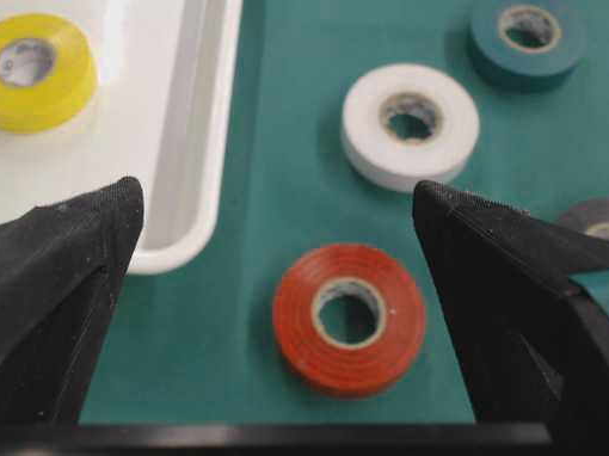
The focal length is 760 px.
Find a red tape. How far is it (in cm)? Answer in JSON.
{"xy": [360, 369], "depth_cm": 35.3}
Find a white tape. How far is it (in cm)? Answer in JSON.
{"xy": [394, 159], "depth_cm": 41.3}
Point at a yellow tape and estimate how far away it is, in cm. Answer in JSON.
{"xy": [28, 71], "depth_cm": 45.3}
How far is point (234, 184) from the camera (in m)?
0.425
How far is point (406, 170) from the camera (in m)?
0.409
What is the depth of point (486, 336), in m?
0.133
